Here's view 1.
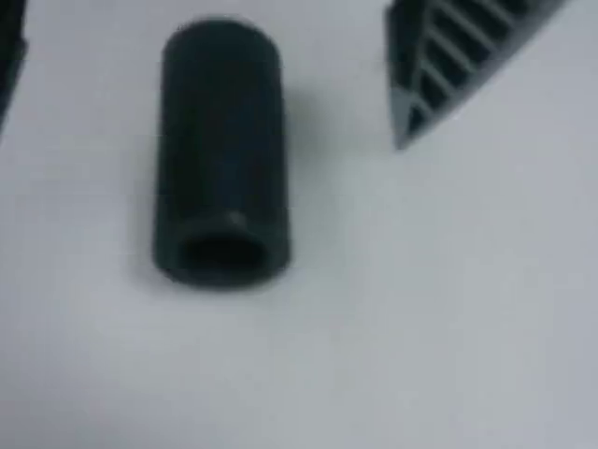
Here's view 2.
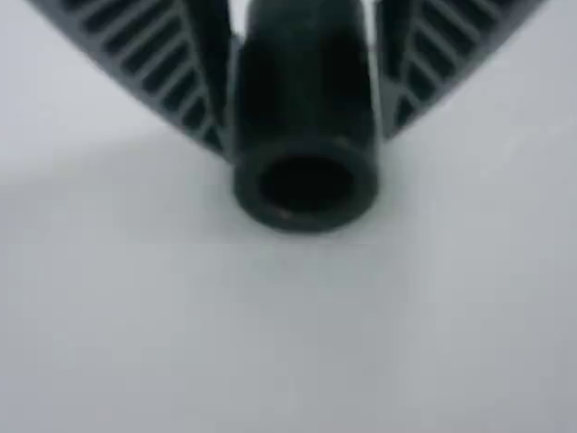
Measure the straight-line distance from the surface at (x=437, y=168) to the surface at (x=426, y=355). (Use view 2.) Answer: 7.9 cm.
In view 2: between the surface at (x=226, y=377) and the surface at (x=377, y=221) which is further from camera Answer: The surface at (x=226, y=377).
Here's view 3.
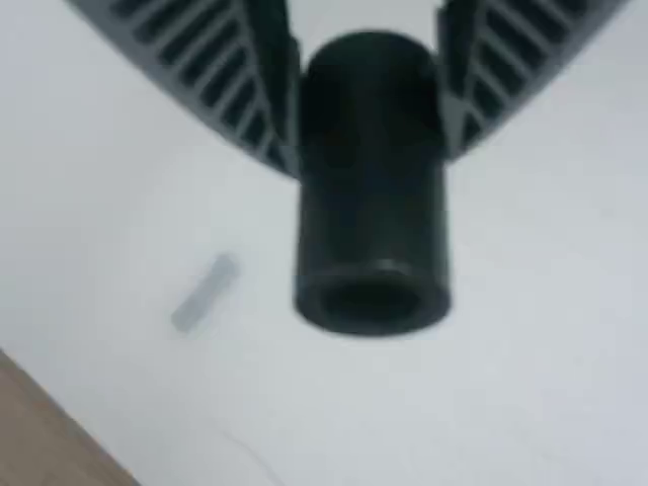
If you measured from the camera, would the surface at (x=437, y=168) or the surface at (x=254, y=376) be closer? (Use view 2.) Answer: The surface at (x=437, y=168).
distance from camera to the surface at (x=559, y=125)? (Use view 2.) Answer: 12.0 cm.
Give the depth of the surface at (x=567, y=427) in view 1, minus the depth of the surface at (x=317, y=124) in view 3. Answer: 9.6 cm.
